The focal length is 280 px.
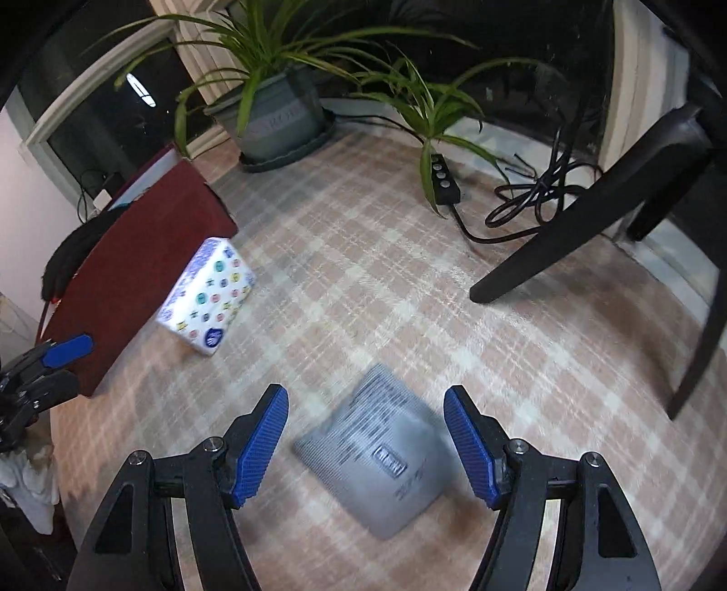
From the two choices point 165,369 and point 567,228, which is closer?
point 567,228

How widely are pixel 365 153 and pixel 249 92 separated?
0.476 ft

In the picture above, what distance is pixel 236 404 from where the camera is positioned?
0.558ft

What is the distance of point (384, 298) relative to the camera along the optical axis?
18.1 cm

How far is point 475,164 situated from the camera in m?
0.225

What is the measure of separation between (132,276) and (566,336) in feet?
1.171

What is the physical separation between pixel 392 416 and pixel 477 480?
7.2 cm

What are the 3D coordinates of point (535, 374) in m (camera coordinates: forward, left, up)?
(0.134, -0.095, -0.033)

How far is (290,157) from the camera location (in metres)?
0.299

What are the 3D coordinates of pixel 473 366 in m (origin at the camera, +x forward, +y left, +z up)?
(0.146, -0.060, -0.028)

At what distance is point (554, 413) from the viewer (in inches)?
4.75

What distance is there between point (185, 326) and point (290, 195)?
0.178 metres

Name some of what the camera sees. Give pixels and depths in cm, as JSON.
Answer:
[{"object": "tissue pack", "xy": [207, 296], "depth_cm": 16.9}, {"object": "black tripod", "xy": [591, 214], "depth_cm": 7.7}, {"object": "box", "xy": [132, 282], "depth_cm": 20.5}, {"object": "potted plant", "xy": [277, 114], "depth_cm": 24.8}, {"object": "flat grey pouch", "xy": [389, 457], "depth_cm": 12.9}, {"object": "power strip", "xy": [443, 177], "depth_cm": 20.9}]

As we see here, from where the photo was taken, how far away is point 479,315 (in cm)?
15.9

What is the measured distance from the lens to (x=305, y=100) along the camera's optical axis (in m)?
0.255

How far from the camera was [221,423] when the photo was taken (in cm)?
16.6

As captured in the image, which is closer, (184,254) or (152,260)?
(152,260)

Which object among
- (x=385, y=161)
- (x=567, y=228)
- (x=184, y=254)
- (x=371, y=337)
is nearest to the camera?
(x=567, y=228)
